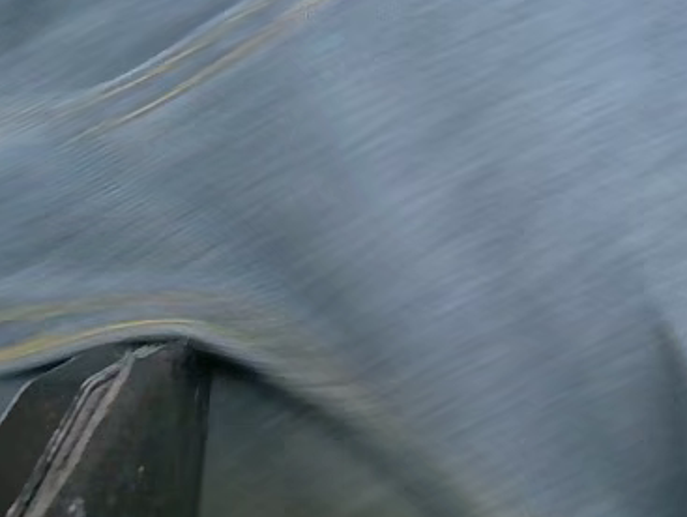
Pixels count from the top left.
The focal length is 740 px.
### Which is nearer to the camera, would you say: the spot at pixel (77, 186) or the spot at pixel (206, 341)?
the spot at pixel (206, 341)

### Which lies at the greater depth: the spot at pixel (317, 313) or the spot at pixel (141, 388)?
the spot at pixel (317, 313)

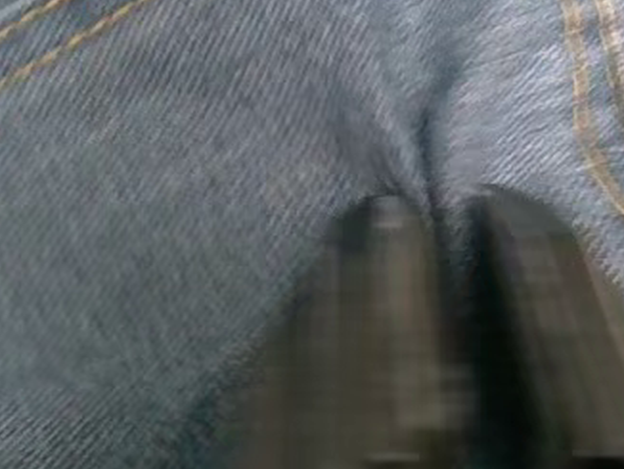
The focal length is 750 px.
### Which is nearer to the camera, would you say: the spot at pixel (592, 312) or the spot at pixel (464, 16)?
the spot at pixel (592, 312)

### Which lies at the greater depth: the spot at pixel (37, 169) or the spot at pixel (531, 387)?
the spot at pixel (37, 169)

